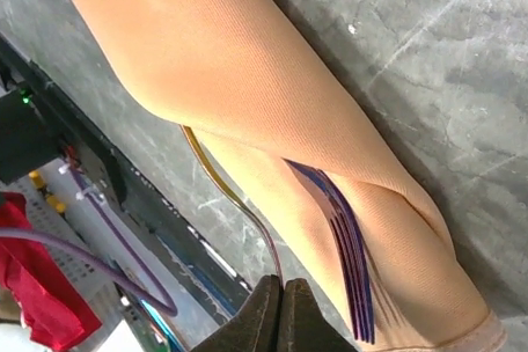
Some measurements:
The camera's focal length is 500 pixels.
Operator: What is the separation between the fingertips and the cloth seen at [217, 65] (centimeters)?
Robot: 6.6
